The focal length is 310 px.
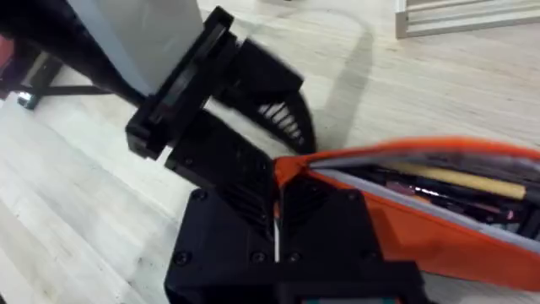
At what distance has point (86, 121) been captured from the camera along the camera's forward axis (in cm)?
48.7

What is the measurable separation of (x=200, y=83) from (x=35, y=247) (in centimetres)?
42.7

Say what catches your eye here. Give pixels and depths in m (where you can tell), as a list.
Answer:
- bag (439,210)
- tan pen (468,179): 0.204 m

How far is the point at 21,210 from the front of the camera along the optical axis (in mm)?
472

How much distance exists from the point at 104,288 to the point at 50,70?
410mm

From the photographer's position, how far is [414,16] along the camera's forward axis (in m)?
0.327

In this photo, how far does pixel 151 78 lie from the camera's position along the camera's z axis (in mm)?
173

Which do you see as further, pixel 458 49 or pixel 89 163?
pixel 89 163

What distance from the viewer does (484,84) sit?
29.7 centimetres

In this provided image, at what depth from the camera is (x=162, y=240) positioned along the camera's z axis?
36.7 centimetres

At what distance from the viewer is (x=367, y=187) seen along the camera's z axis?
0.205 metres

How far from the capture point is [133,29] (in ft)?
0.490

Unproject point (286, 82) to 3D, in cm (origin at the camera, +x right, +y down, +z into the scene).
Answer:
(0.9, -4.6, 21.8)

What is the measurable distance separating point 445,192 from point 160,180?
1.057 feet

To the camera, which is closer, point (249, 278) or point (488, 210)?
point (249, 278)

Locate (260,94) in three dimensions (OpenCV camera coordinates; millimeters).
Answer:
(-9, -36, 212)

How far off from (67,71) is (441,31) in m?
0.590
